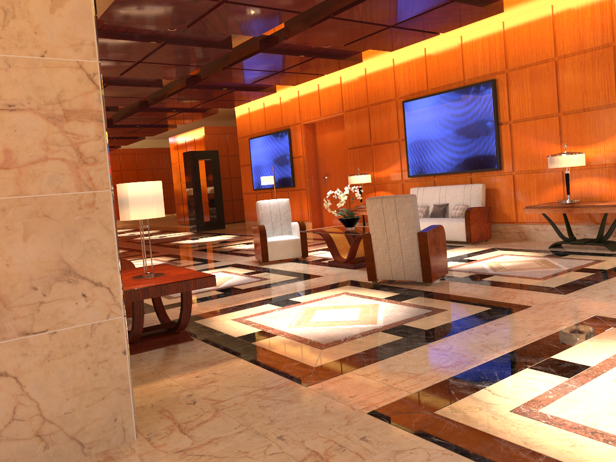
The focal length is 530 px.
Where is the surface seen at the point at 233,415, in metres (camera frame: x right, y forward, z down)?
(-0.38, 2.73, 1.05)

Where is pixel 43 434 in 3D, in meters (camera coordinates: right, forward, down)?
(-1.15, 2.31, 0.97)

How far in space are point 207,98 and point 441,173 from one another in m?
5.62

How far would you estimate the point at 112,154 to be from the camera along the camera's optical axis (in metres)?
26.3

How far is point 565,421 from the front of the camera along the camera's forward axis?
2.37 meters

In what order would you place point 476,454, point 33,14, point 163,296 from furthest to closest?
point 163,296 > point 33,14 > point 476,454

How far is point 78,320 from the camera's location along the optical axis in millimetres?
2398

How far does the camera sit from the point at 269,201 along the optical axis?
8.55 meters

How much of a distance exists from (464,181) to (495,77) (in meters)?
1.79

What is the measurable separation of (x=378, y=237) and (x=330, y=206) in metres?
7.17

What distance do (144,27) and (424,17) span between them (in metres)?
3.73

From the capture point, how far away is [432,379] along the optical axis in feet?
9.77

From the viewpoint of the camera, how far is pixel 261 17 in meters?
6.67

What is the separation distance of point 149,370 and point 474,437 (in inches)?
85.8

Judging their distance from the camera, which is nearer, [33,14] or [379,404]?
[33,14]

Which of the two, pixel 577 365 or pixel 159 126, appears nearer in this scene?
pixel 577 365

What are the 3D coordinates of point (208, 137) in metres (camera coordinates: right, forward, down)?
(-3.51, 18.77, -2.54)

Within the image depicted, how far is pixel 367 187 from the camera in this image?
1119 cm

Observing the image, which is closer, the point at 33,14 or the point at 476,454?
the point at 476,454

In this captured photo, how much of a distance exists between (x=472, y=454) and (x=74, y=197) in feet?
6.64

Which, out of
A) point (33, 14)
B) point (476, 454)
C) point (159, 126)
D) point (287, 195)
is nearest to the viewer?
point (476, 454)

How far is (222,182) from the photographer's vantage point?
19.1m

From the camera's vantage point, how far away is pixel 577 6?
24.2 feet
